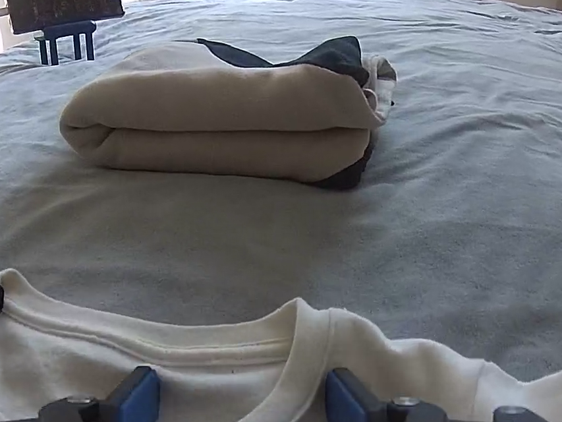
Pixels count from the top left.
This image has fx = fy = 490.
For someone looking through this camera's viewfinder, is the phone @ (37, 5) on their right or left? Left.
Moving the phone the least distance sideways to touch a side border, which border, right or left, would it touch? Left.
